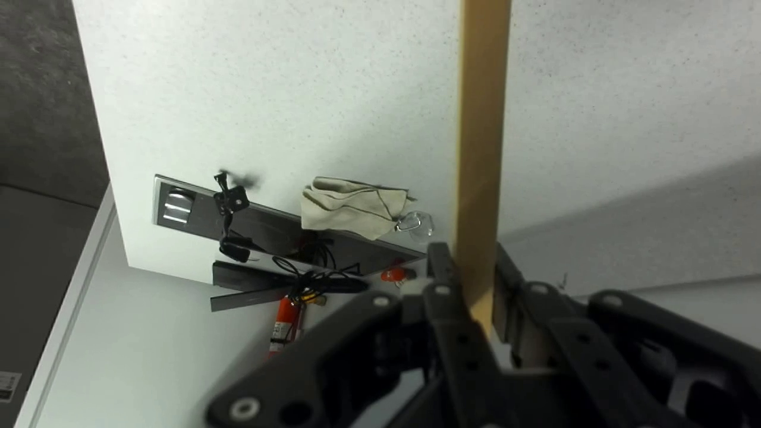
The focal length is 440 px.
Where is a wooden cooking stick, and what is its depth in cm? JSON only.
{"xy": [482, 171], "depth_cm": 13.6}
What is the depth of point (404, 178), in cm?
56.2
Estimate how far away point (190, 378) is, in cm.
157.8
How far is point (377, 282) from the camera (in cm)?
116.4
